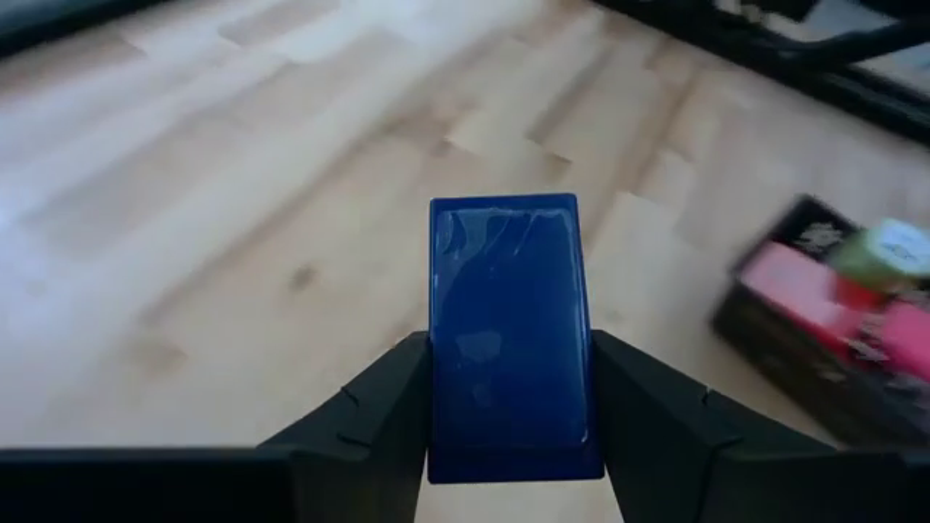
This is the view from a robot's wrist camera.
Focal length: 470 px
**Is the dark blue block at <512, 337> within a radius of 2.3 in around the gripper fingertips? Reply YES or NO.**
YES

